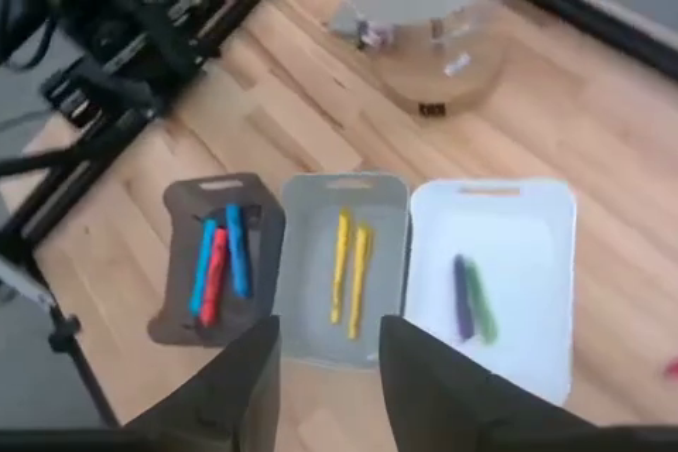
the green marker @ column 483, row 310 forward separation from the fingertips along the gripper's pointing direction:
0.318 metres
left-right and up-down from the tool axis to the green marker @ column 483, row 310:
right: 0.184 metres, then down: 0.156 metres
